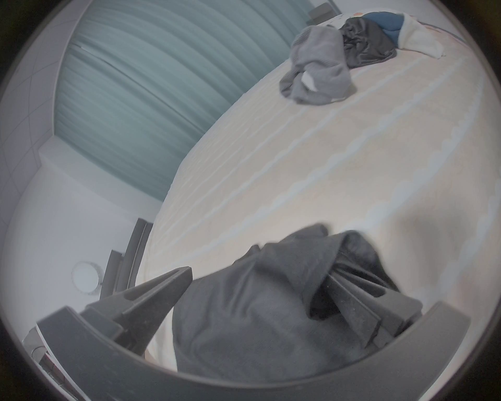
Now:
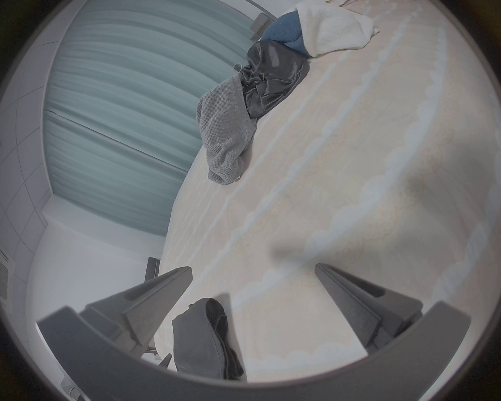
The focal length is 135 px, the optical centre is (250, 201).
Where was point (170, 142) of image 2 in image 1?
[195, 97]
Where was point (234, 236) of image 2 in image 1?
[364, 135]
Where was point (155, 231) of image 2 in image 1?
[150, 192]
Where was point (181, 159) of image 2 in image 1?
[200, 118]
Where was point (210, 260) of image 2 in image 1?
[308, 171]
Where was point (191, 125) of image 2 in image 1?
[222, 85]
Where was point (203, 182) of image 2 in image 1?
[254, 119]
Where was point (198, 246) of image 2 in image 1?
[262, 168]
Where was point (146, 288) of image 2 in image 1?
on the gripper
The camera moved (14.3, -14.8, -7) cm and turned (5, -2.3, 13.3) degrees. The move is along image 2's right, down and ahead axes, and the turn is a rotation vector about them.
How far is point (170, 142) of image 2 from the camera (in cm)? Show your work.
Same point in image 1: (195, 97)
Lens distortion: too large to triangulate
Depth by eye ≈ 123.1 cm
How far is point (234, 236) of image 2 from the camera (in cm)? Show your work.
Same point in image 1: (364, 135)
Lens distortion: too large to triangulate
Depth by eye ≈ 19.3 cm
